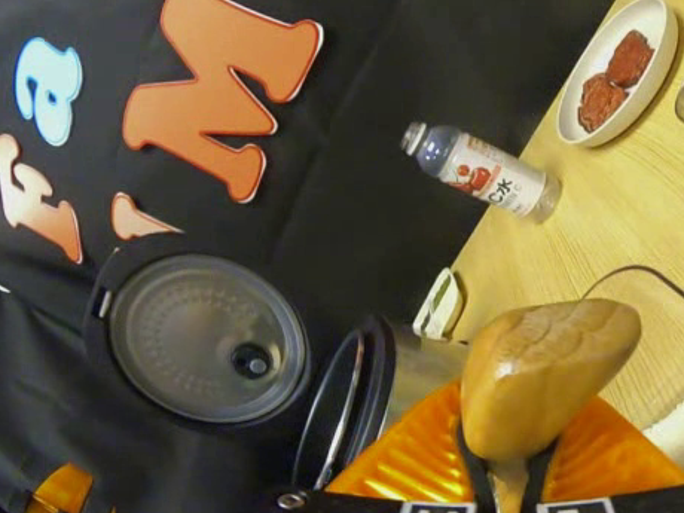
**Question:** which one closer to camera, the point at (x=510, y=284) or the point at (x=344, y=57)?
**Answer:** point at (x=510, y=284)

**Question:** If I drew a straight line from the point at (x=530, y=73) to the point at (x=341, y=85), how long would it be? Measure in inches. A rough figure will do. Number only.
**Answer:** 12

**Question:** Does the point at (x=341, y=85) lie beyond 50 inches of the camera?
**Answer:** No

**Question:** what is distance of the point at (x=595, y=385) to the camera
Measure in inches. A rough figure will do. Number only.
**Answer:** 3

**Question:** At what distance from the camera does the point at (x=492, y=409) appear? Measure in inches. A rough figure will do. Number only.
**Answer:** 4

**Question:** Check if the point at (x=232, y=305) is closer to camera than the point at (x=530, y=73).
**Answer:** Yes

